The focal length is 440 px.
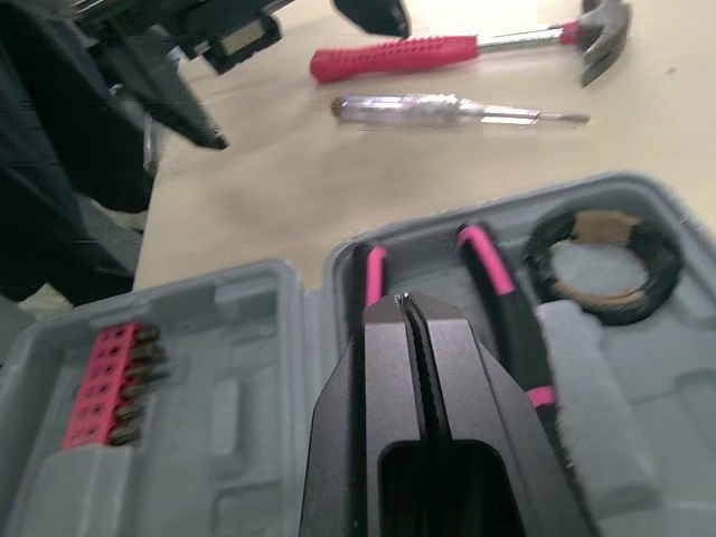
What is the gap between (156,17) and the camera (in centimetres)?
17.4

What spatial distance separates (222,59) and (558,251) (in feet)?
0.545

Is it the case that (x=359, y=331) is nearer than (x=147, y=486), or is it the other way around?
(x=359, y=331)

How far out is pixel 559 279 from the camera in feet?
0.490

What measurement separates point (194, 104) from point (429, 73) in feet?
0.511

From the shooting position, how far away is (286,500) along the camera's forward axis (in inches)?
5.06

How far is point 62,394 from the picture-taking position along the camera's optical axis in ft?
0.558

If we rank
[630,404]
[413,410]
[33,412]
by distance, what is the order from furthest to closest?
[33,412], [630,404], [413,410]

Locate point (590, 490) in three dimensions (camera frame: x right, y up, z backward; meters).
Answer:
(0.057, -0.055, -0.108)

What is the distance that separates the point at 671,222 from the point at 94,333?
0.704 ft

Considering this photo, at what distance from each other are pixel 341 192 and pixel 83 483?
6.23 inches

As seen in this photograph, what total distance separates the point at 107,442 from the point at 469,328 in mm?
128

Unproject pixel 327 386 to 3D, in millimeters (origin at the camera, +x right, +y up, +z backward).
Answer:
(-5, -18, -66)

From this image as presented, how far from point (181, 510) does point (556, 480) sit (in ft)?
0.408

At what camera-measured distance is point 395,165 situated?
0.228m

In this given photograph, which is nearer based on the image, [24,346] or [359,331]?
[359,331]

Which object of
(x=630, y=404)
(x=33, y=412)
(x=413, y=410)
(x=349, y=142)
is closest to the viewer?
(x=413, y=410)

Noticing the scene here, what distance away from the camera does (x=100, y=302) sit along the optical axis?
172 millimetres

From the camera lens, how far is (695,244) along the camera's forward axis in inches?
5.33

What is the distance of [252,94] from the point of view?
307 millimetres

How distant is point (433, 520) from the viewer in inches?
2.34

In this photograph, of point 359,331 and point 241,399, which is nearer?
point 359,331

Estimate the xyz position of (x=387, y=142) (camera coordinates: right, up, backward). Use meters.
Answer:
(0.015, 0.070, -0.241)
